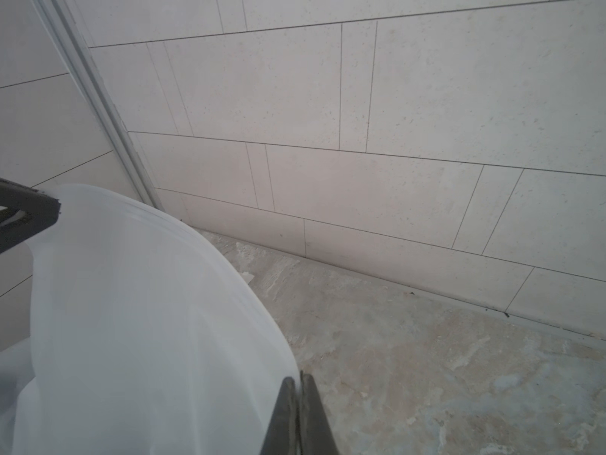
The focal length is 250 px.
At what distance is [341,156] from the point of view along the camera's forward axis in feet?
1.194

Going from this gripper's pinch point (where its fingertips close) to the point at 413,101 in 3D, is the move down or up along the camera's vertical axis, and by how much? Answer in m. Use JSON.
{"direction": "up", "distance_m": 0.185}

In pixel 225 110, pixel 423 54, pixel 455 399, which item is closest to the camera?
pixel 423 54

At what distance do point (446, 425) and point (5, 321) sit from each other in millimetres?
703

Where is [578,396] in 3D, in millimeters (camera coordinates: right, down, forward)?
(312, 178, 289)

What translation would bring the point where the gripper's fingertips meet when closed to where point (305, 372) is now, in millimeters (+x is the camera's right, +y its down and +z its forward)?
(4, 124, 237)

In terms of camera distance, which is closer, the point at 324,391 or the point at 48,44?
the point at 324,391

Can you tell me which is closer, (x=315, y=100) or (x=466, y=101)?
(x=466, y=101)

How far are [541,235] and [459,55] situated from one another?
0.217 m

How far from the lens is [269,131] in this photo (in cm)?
39.0

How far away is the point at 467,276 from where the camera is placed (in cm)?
37.9

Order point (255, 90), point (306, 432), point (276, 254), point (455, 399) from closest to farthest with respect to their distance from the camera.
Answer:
point (306, 432) → point (455, 399) → point (255, 90) → point (276, 254)

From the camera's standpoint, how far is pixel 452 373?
316 millimetres

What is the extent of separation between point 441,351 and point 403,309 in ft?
0.229

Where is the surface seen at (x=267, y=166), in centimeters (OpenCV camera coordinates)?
(-6.0, -9.3, 42.8)

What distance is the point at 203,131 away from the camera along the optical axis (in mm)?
443

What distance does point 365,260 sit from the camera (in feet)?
1.464

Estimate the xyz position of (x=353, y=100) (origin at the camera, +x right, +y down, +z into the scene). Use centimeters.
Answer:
(6.0, -14.3, 31.9)

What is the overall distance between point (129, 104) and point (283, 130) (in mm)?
323

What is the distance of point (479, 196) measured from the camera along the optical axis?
1.042 feet

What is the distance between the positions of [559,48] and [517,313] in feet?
1.018

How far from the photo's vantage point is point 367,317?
0.382 m

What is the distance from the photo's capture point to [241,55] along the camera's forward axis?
347 millimetres

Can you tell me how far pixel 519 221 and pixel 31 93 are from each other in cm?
74.4

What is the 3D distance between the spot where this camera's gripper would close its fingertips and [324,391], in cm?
25.8

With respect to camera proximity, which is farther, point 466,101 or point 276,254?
point 276,254

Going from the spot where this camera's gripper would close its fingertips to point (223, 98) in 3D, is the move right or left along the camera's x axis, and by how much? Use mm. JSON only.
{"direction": "left", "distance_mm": 120}
